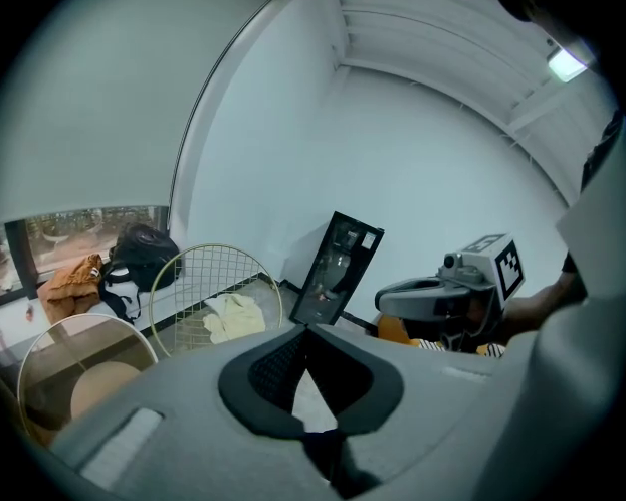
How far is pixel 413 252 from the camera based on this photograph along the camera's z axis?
1.331 m

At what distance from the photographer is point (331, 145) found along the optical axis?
53.17 inches

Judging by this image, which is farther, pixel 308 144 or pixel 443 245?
pixel 308 144

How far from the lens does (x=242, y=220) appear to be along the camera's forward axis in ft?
3.641

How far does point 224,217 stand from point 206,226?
0.151 m

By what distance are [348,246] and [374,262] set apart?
0.517 meters

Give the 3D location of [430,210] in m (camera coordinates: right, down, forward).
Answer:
(1.114, -0.374, 1.217)

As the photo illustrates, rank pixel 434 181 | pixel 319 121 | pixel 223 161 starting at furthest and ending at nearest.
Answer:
pixel 319 121, pixel 434 181, pixel 223 161

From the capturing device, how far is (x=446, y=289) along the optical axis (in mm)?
137

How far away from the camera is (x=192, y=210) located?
2.225 feet

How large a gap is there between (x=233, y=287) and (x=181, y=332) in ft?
2.110

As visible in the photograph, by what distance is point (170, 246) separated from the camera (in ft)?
2.192

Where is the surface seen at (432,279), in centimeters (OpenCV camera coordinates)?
(16.7, 4.0, 18.0)

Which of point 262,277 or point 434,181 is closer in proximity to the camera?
point 434,181

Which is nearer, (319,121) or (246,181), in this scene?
(246,181)

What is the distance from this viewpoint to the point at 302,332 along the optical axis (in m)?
0.096

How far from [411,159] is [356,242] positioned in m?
1.022

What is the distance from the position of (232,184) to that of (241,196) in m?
0.132

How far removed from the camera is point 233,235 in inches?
42.73

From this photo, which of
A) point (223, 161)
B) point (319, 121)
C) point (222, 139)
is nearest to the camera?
point (222, 139)

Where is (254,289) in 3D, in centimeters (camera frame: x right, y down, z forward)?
(-63.1, 42.2, 155.8)

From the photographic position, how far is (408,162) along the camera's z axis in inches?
46.88

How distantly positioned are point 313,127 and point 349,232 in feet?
4.045
